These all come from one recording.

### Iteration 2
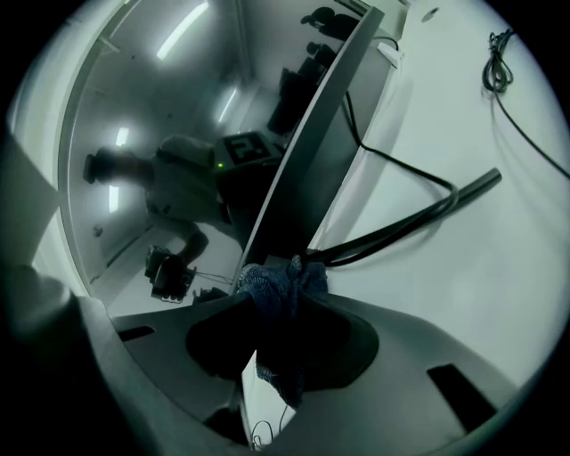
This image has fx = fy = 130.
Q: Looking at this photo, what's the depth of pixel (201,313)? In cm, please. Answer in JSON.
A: {"estimate_cm": 5.5}

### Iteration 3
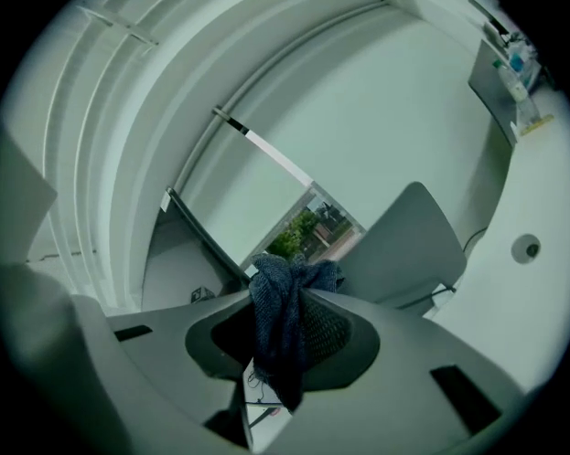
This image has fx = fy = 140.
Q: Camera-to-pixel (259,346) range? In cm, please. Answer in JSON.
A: {"estimate_cm": 8.0}
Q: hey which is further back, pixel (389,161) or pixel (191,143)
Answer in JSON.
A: {"estimate": "pixel (191,143)"}
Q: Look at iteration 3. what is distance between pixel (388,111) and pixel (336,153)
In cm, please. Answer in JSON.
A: {"estimate_cm": 30.6}
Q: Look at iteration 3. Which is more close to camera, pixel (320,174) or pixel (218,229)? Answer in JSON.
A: {"estimate": "pixel (320,174)"}
